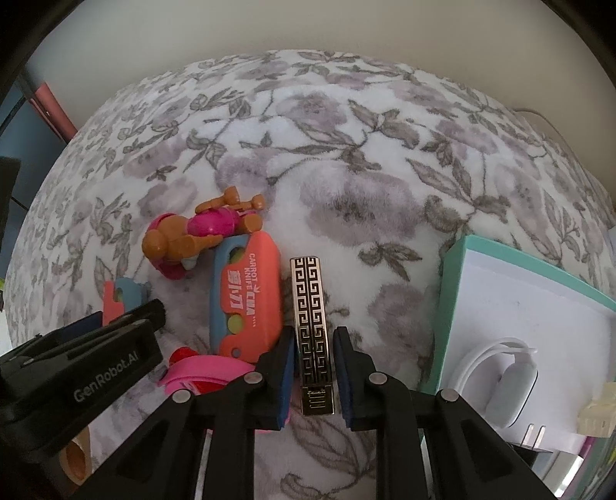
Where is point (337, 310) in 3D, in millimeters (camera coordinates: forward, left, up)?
(133, -14, -22)

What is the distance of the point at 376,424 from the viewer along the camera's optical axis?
0.06 metres

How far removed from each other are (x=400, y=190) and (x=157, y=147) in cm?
22.8

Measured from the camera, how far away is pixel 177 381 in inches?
3.56

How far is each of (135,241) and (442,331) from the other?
0.759ft

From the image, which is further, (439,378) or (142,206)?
(142,206)

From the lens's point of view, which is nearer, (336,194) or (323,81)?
(336,194)

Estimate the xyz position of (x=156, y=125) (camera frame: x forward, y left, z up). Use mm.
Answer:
(222, 210, 197)

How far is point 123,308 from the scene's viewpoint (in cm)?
12.3

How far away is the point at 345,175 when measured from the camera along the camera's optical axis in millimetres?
146

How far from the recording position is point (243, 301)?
0.12 m

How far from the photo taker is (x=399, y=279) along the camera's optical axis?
0.14 m

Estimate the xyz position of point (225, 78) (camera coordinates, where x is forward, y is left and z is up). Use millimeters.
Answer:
(241, 125, 279)

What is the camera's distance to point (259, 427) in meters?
0.06

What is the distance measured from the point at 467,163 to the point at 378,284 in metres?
0.14

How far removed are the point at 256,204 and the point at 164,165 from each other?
133 mm

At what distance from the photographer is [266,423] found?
6.2 cm

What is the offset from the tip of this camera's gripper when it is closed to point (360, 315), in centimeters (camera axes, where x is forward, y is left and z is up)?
(0.2, -2.6, 1.1)

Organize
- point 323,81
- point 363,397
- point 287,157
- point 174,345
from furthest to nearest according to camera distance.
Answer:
point 323,81 → point 287,157 → point 174,345 → point 363,397

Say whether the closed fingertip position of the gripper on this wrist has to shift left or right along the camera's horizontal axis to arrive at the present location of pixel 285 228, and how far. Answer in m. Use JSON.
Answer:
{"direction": "left", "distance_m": 0.019}

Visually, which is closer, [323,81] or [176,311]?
[176,311]

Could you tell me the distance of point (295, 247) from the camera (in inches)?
5.78

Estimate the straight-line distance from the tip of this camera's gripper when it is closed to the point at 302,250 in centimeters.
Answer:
5.2

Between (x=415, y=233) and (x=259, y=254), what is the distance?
98 mm

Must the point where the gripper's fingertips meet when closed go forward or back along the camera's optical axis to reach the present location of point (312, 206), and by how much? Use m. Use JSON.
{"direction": "forward", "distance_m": 0.025}

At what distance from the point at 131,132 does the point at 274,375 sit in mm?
382

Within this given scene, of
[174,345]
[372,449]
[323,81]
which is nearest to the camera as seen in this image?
[372,449]
